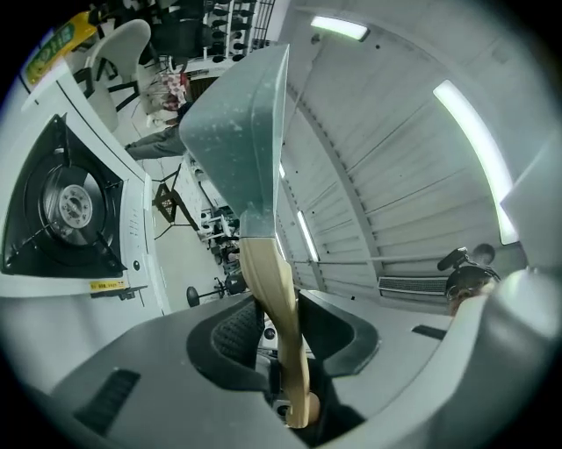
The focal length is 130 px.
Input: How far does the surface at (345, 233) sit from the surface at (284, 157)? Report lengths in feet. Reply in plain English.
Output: The surface at (284, 157) and the surface at (345, 233) sit about 9.2 ft from each other.
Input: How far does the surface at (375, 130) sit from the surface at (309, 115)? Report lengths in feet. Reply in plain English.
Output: The surface at (309, 115) and the surface at (375, 130) sit about 4.7 ft from each other.
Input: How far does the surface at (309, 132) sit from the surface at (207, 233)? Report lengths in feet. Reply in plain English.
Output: The surface at (207, 233) and the surface at (309, 132) sit about 11.7 ft from each other.
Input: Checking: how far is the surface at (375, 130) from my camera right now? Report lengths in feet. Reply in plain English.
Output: Along the camera's viewing axis, the surface at (375, 130) is 4.2 ft out.
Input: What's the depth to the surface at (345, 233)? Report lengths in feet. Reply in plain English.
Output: The distance between the lens and the surface at (345, 233) is 7.8 ft.
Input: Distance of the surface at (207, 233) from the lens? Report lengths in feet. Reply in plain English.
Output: As far as I can tell, the surface at (207, 233) is 11.3 ft from the camera.
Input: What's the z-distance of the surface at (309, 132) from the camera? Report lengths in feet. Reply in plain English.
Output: The surface at (309, 132) appears at a camera distance of 7.9 ft.
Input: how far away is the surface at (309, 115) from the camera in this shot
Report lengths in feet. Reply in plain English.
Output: From where the picture was taken, the surface at (309, 115) is about 7.0 ft away.
